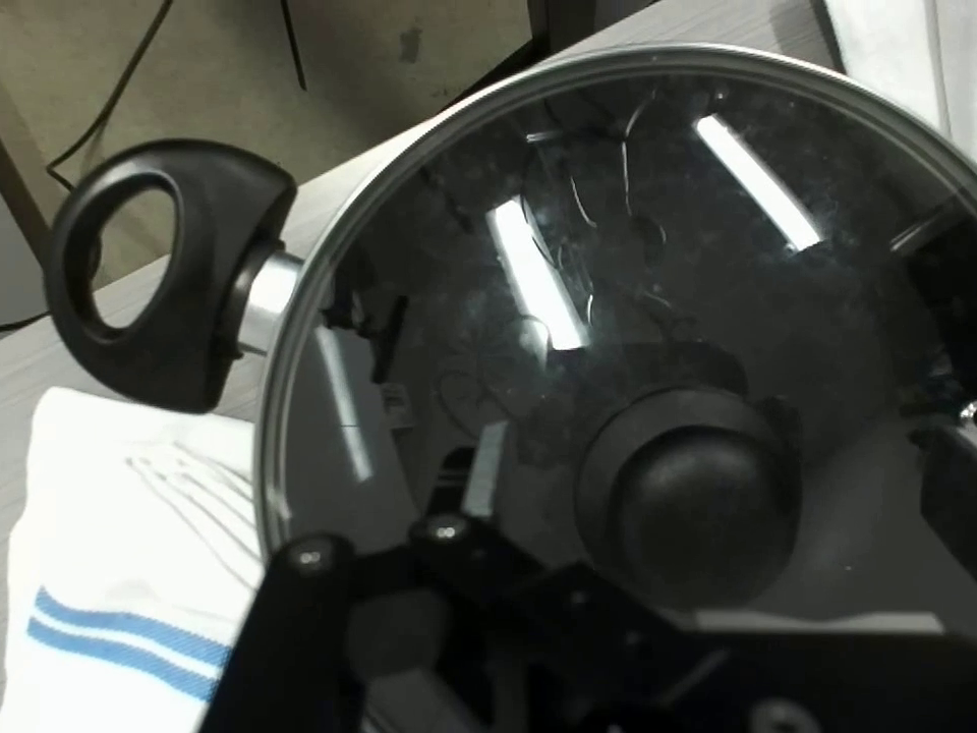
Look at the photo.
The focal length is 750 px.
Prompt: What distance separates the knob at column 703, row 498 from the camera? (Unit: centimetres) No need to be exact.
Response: About 17cm from the camera.

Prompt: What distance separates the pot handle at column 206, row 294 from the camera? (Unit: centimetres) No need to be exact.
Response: About 22cm from the camera.

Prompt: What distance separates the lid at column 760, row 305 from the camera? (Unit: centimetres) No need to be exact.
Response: About 21cm from the camera.

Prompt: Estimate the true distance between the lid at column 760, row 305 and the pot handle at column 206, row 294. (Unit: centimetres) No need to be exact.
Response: ~16cm

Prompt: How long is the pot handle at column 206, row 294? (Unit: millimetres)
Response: Around 78mm long.

